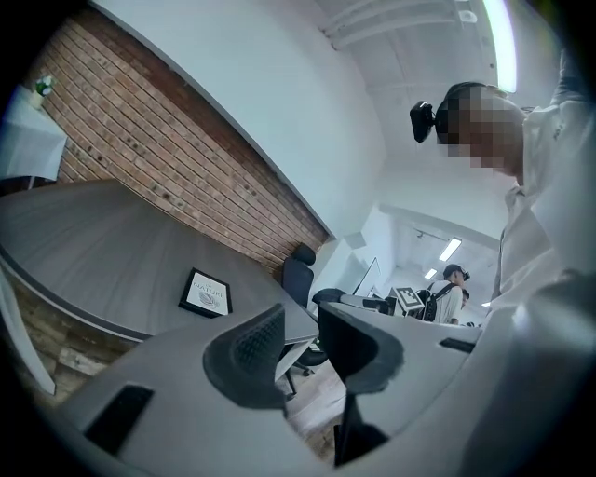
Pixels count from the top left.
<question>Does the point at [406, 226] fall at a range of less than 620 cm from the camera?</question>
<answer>Yes</answer>
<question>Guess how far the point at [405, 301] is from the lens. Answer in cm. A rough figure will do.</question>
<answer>24 cm</answer>
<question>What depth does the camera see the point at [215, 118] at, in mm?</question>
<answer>638 mm</answer>
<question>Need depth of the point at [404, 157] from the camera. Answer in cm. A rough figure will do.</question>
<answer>164 cm</answer>
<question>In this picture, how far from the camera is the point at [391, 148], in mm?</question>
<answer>1701 mm</answer>
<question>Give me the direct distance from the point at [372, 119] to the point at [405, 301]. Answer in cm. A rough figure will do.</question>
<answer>210 cm</answer>
